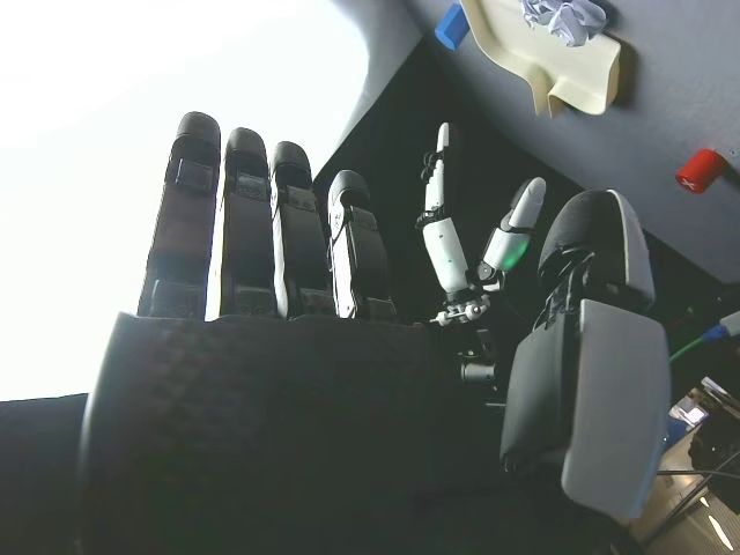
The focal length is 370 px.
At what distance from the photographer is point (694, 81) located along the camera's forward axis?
283 millimetres

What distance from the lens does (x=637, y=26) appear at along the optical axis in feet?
0.90

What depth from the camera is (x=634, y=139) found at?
0.43 meters

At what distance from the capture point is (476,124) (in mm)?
816

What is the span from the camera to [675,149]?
38.6 cm

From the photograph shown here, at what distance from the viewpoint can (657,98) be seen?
1.103ft

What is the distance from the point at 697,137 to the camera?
1.109 ft

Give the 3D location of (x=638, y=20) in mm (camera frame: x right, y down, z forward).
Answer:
(209, -218, 269)

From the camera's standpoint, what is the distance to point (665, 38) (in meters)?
0.27

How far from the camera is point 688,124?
334 millimetres

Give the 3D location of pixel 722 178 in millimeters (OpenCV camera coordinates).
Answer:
(370, -126, 365)

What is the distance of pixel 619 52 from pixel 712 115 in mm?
98

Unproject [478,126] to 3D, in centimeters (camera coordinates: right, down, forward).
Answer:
(23.9, -38.6, 82.0)
